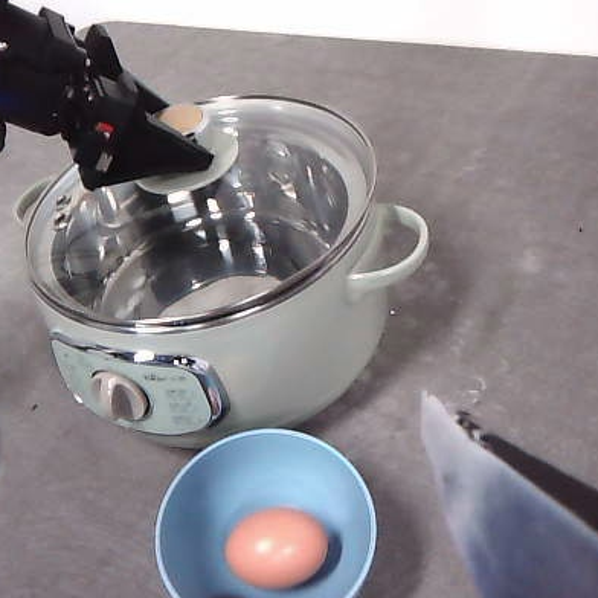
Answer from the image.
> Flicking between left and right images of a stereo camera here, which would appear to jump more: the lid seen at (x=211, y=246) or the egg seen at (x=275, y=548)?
The egg.
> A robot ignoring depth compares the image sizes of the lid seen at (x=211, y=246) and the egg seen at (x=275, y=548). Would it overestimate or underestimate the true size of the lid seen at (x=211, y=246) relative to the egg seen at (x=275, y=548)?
Underestimate.
